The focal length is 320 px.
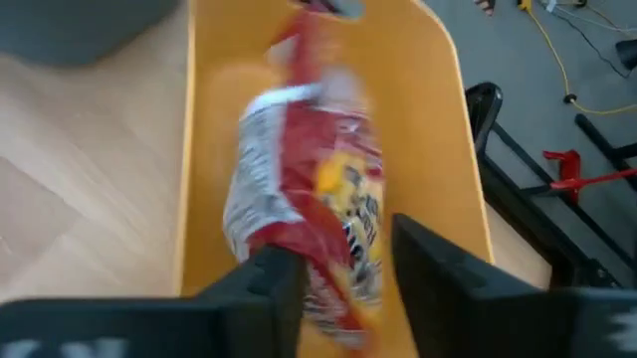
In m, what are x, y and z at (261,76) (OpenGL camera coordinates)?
(-0.038, 0.070, -0.218)

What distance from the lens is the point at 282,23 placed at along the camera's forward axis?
195 millimetres

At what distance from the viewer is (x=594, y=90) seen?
7.103ft

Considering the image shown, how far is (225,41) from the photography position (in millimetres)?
193

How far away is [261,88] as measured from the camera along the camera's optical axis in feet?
0.706

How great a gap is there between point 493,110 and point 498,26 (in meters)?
2.096

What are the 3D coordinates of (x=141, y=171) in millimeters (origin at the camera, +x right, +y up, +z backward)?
(-95, 5, -173)

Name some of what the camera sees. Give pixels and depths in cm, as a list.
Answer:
- orange bin (438,130): 19.0 cm

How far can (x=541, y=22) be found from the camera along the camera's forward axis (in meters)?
2.129

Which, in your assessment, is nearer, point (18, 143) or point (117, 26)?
point (18, 143)

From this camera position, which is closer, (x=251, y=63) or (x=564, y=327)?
(x=564, y=327)

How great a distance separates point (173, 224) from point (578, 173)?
2.292 m

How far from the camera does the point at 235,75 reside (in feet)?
0.690

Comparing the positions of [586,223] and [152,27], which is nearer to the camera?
[152,27]

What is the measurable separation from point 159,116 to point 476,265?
0.178m

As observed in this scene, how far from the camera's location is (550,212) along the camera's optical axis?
5.561ft

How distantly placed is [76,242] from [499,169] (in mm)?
291

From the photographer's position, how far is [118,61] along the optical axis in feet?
0.599
